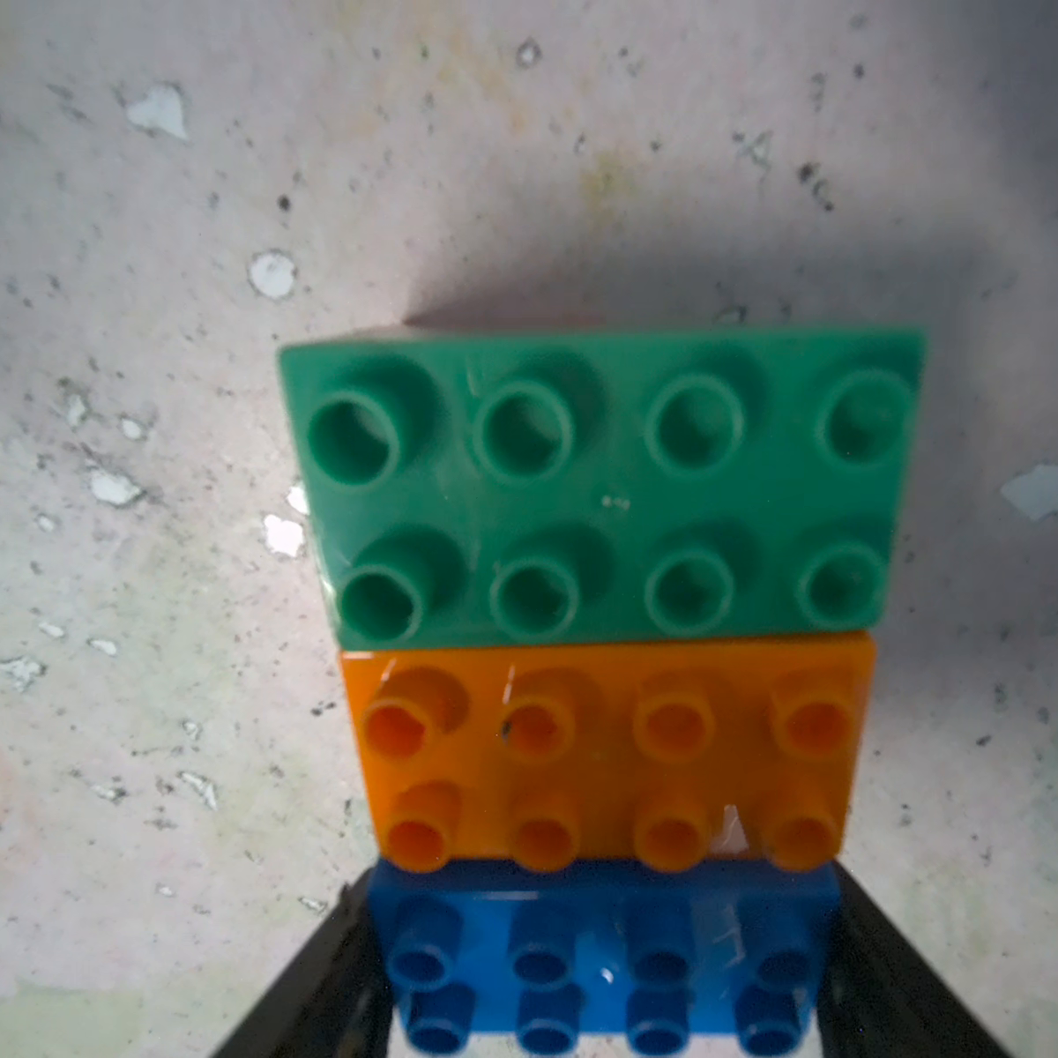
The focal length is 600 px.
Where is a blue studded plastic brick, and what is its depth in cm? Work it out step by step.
Position in the image: (605, 945)
Edges: (385, 957), (824, 960)
Span in pixels = sqrt((824 - 385)^2 + (960 - 957)^2) = 439 px
True span ≈ 6.0 cm
Distance from the camera = focal length * true span / span in pixels = 600 * 6.0 / 439 = 8.2 cm
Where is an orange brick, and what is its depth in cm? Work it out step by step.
Position in the image: (540, 758)
Edges: (364, 768), (857, 750)
Span in pixels = sqrt((857 - 364)^2 + (768 - 750)^2) = 493 px
True span ≈ 6.0 cm
Distance from the camera = focal length * true span / span in pixels = 600 * 6.0 / 493 = 7.3 cm
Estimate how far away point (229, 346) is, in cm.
9.7
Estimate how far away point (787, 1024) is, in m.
0.08
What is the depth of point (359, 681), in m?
0.07
